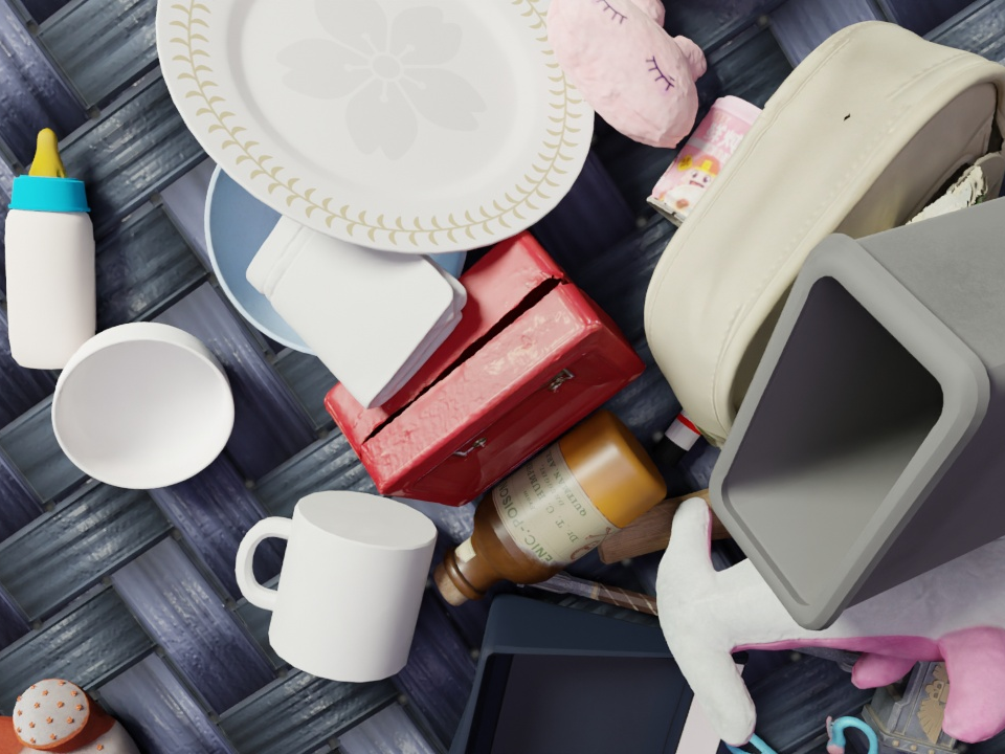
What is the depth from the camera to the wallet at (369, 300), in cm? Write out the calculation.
Edges: (280, 218), (425, 363)
Real size across the view ≈ 11.1 cm
Size in pixels = sqrt((425 - 280)^2 + (363 - 218)^2) = 205 px
Focal length ≈ 960 px
Distance = focal length * real size / size in pixels = 960 * 11.1 / 205 = 52.0 cm
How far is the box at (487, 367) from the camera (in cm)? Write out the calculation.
Edges: (365, 470), (586, 293)
Real size across the view ≈ 16.5 cm
Size in pixels = sqrt((586 - 365)^2 + (470 - 293)^2) = 283 px
Distance = focal length * real size / size in pixels = 960 * 16.5 / 283 = 56.0 cm
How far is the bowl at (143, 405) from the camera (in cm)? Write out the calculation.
Edges: (52, 405), (234, 405)
Real size across the view ≈ 11.5 cm
Size in pixels = 234 - 52 = 182 px
Distance = focal length * real size / size in pixels = 960 * 11.5 / 182 = 60.7 cm
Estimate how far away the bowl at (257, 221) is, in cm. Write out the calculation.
Edges: (208, 184), (460, 273)
Real size across the view ≈ 16.2 cm
Size in pixels = sqrt((460 - 208)^2 + (273 - 184)^2) = 267 px
Distance = focal length * real size / size in pixels = 960 * 16.2 / 267 = 58.2 cm
